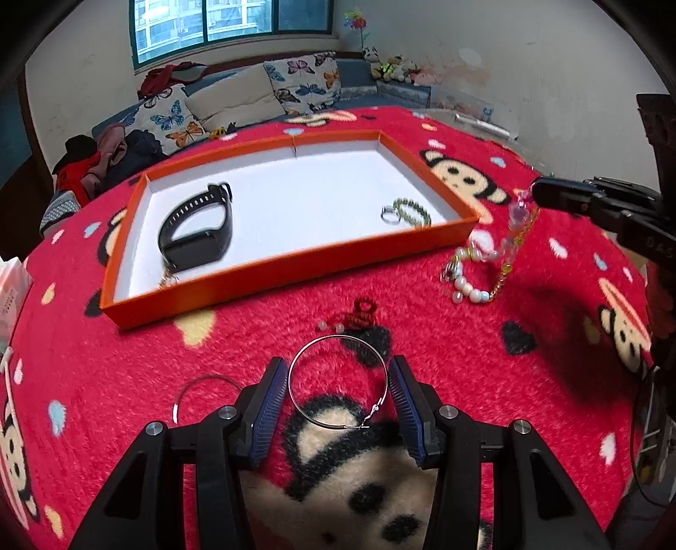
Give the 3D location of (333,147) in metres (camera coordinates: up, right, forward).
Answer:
(0.185, -0.007, 0.290)

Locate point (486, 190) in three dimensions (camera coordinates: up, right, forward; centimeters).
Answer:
(13.6, 19.4, 28.2)

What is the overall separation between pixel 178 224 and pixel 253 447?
21.6 centimetres

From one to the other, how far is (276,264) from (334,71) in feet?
6.97

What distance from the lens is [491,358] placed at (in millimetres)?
151

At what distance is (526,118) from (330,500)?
2157 millimetres

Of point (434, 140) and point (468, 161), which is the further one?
point (434, 140)

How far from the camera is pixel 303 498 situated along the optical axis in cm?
10.0

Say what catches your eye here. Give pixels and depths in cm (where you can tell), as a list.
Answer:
- red knot charm [359, 315]: 15.9 cm
- green bead bracelet [412, 212]
- silver ring [388, 213]
- black watch band [197, 230]
- orange tray [291, 270]: 16.5 cm
- silver hoop [338, 387]

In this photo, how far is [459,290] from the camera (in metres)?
0.18

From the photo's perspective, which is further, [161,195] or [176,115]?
[176,115]

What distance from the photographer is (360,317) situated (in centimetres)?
15.9

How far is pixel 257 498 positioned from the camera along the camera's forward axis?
0.10 metres

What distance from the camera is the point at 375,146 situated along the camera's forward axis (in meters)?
0.30

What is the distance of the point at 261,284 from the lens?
0.16 meters

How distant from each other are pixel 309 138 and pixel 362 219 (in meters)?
0.14

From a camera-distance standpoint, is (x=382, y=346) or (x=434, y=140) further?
(x=434, y=140)

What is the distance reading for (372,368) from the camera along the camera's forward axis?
14.6 centimetres
